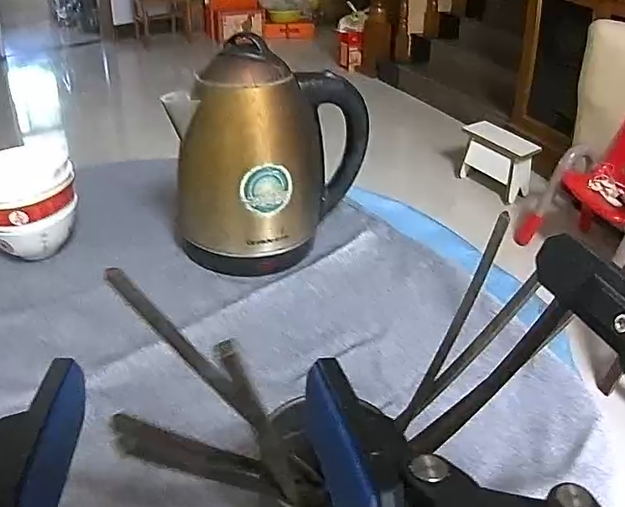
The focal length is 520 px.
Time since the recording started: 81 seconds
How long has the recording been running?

The recording has been running for 81 seconds.

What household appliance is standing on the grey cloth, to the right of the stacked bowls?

Kettle

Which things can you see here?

Kettle, stacked bowls, cloth, sticks, stool, red chair, stairs

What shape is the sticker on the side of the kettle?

The sticker is round.

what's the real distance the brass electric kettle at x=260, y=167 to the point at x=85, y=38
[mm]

~4518mm

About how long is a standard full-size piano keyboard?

About 1.2 metres

